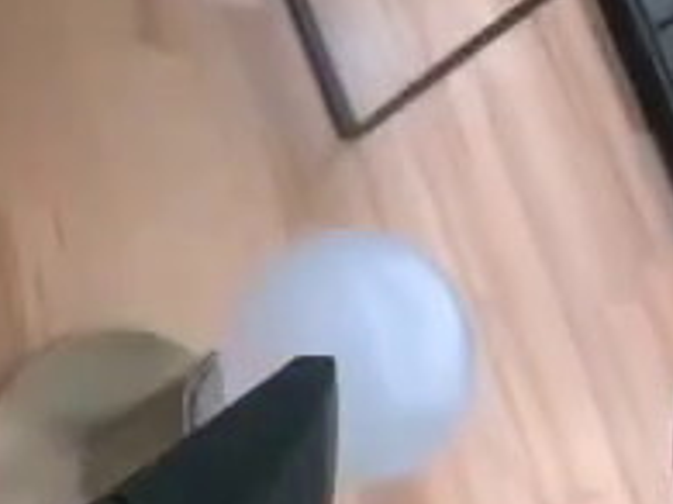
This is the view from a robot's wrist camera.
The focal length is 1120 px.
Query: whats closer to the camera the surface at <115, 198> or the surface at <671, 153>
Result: the surface at <115, 198>
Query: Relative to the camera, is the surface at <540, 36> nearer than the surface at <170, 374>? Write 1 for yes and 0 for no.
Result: 0
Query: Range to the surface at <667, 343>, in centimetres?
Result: 55.1 cm
